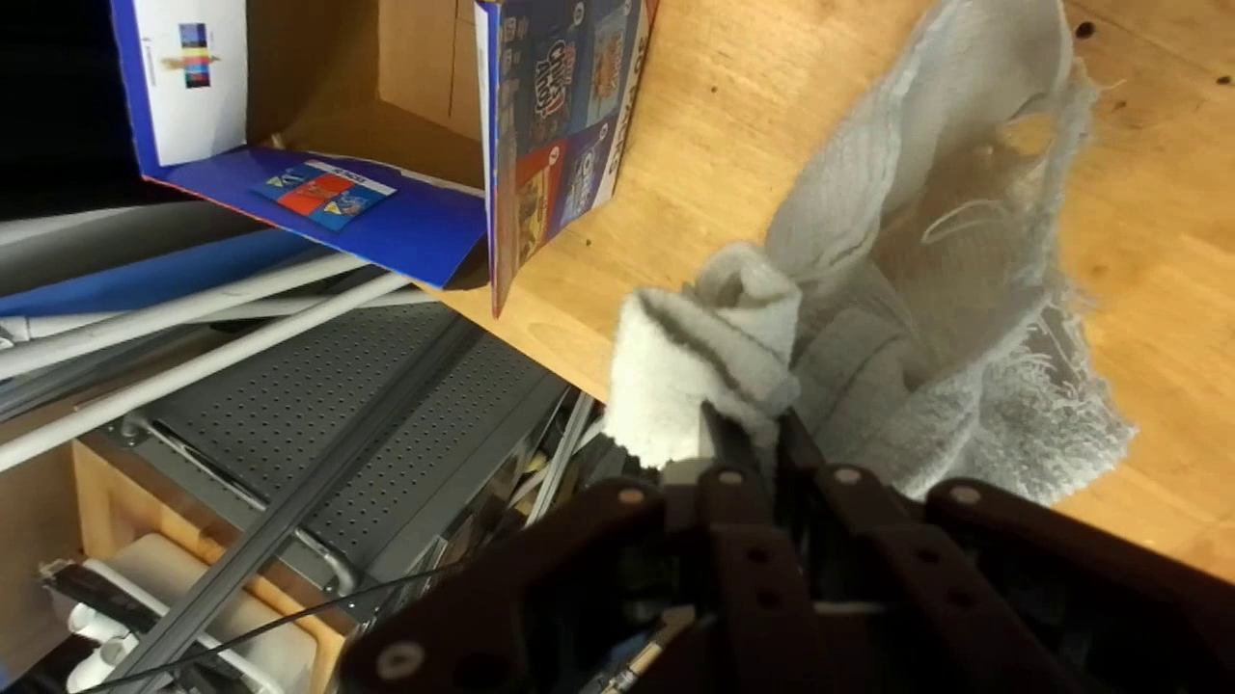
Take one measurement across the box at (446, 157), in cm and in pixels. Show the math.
Real span ≈ 32.1 cm
Edges: (137, 157), (619, 157)
Span in the image = 619 - 137 = 482 px
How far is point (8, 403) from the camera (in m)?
1.074
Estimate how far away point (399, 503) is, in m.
1.216
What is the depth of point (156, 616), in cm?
93.8
